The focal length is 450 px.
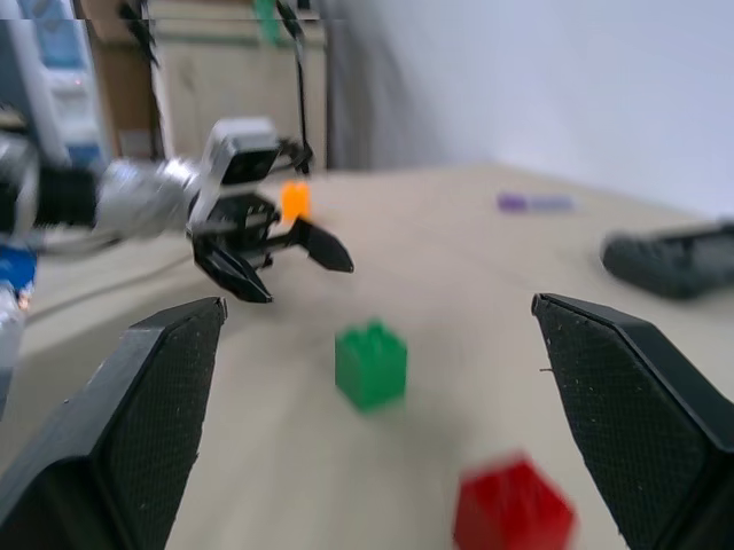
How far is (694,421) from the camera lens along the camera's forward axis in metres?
0.058

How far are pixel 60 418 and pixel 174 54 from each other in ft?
3.780

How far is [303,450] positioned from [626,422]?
0.633 ft

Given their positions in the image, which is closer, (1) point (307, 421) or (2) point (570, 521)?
(2) point (570, 521)

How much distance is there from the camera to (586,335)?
82mm

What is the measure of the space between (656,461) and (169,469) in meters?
0.074

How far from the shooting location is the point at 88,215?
33.0cm

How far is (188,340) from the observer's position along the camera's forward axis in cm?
8.3

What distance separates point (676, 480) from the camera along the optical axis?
0.061m

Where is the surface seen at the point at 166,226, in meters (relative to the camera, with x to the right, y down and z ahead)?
(-0.159, -0.038, 0.371)

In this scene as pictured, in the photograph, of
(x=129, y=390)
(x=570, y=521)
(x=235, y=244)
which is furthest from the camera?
(x=235, y=244)

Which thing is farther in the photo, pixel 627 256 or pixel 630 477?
pixel 627 256

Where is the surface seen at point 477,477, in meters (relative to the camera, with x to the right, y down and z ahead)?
(0.047, 0.082, 0.179)

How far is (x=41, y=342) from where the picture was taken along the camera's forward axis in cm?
31.6

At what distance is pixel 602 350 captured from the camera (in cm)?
7.7

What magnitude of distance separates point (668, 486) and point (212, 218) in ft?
1.072

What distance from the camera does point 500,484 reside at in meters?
0.176

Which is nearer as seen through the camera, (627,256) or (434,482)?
(434,482)

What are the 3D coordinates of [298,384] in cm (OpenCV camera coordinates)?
(-3.8, 7.0, 28.4)

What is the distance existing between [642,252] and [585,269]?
0.181 feet

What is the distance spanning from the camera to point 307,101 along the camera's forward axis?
122.2 cm

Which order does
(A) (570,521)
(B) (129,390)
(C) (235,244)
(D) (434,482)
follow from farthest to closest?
(C) (235,244) → (D) (434,482) → (A) (570,521) → (B) (129,390)

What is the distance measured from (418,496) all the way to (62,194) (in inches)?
11.98
